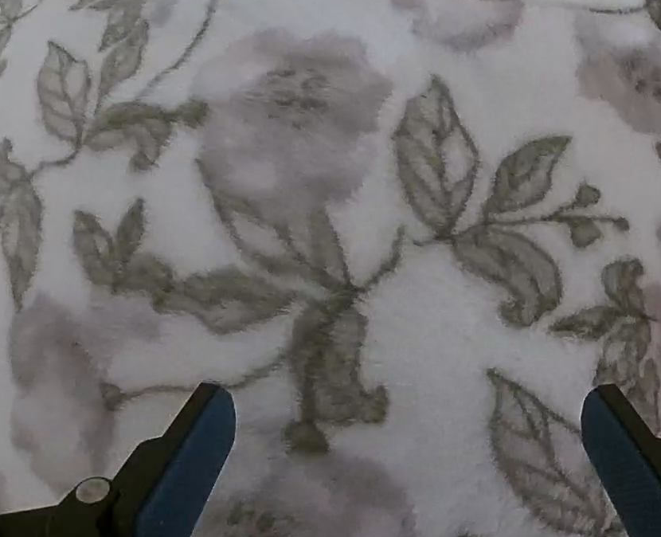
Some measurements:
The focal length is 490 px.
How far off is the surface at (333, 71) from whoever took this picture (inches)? Roughly 5.9 inches
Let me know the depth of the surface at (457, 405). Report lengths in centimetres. Roughly 12.4 centimetres
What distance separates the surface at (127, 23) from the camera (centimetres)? Roughly 16.6 centimetres
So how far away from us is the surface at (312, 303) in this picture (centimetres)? Roughly 13.4 centimetres
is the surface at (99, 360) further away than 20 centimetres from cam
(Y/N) N
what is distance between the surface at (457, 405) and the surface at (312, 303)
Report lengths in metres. Roughly 0.048 metres
